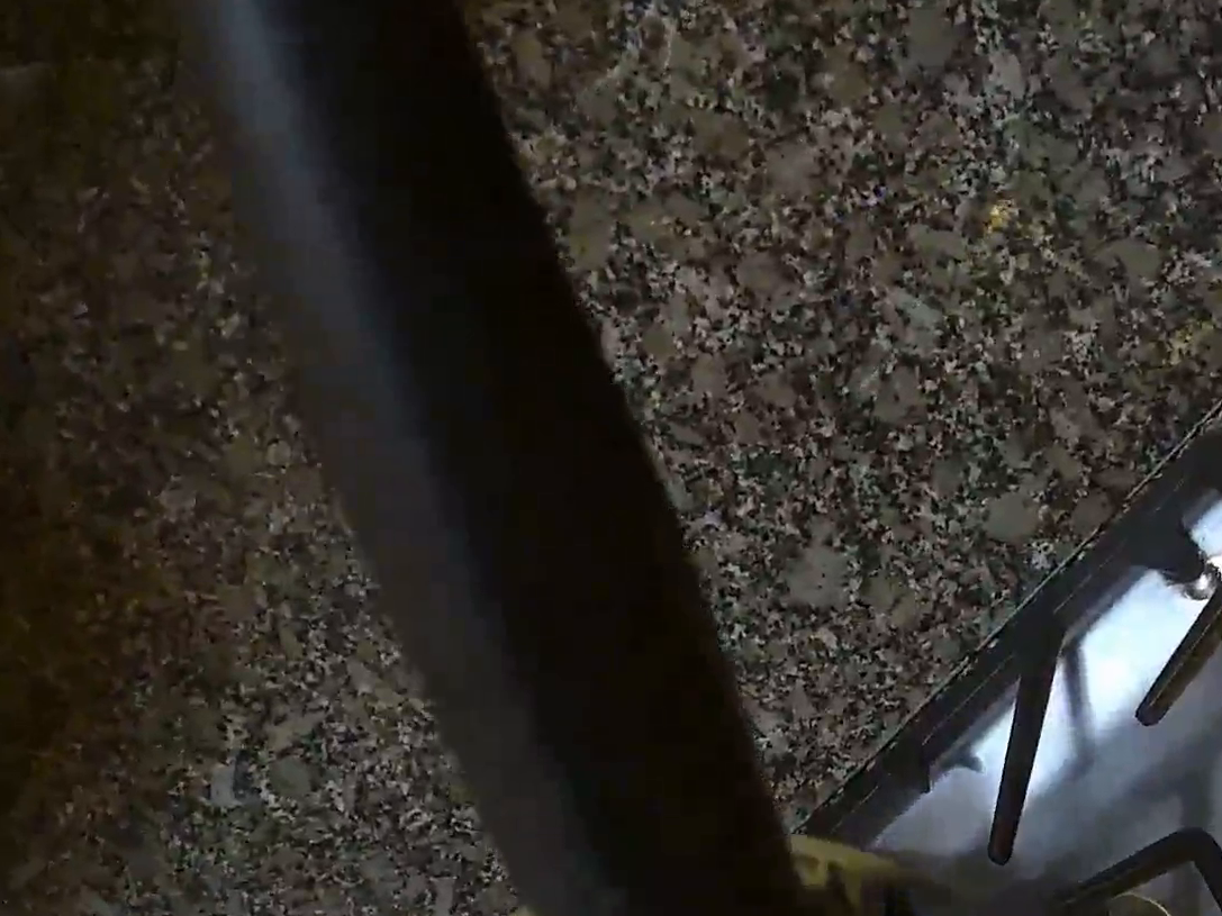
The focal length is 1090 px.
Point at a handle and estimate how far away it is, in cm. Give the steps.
Pixel: (458, 397)
Edges: (339, 496), (611, 382)
Size in pixels = √((611 − 339)² + (496 − 382)²) = 295 px
Physical size ≈ 2.1 cm
Depth = focal length × physical size / size in pixels = 1090 × 2.1 / 295 = 7.8 cm
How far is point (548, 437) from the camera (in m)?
0.076
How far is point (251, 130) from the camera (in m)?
0.072
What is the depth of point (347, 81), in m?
0.071
